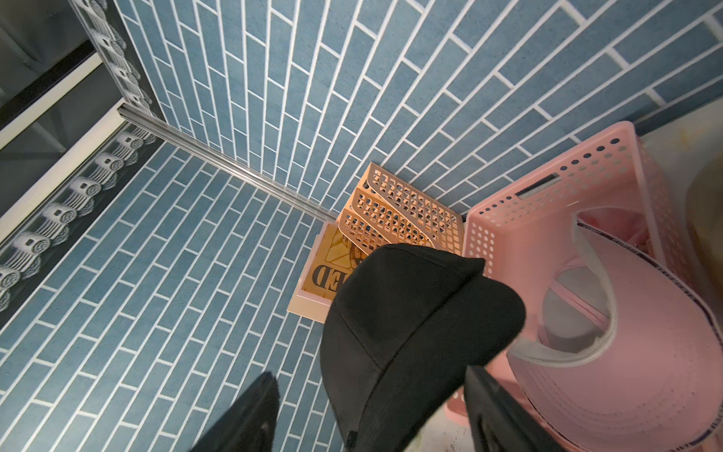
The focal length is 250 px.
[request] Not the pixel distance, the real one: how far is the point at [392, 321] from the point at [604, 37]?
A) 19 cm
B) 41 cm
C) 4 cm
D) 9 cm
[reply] B) 41 cm
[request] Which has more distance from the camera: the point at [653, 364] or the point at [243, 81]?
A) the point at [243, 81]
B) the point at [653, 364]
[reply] A) the point at [243, 81]
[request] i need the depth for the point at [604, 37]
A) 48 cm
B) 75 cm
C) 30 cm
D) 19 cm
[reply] C) 30 cm
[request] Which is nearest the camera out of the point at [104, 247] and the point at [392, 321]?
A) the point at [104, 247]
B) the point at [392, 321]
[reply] B) the point at [392, 321]
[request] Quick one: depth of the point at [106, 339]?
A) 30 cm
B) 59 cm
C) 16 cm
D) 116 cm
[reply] B) 59 cm
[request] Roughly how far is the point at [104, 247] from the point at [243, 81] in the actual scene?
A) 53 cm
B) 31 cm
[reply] A) 53 cm
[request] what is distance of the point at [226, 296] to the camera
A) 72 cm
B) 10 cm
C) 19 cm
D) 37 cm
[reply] A) 72 cm
